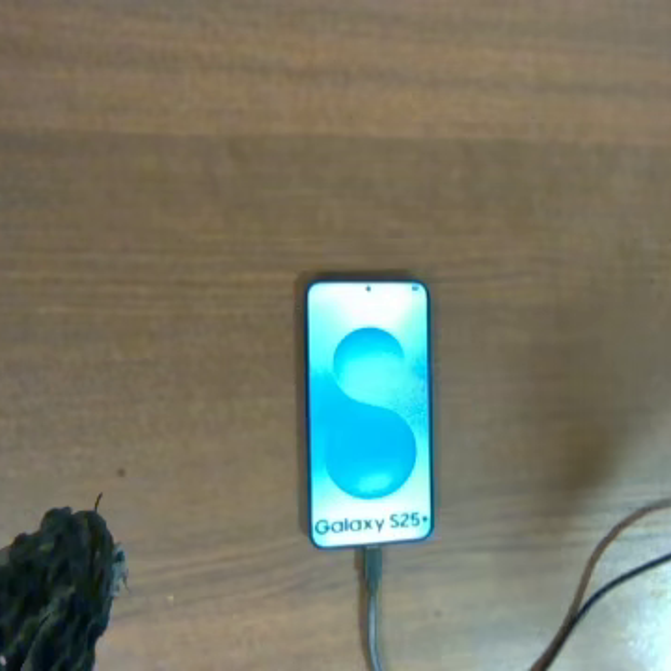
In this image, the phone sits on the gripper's left.
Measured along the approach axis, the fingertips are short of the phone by 24.5 centimeters.
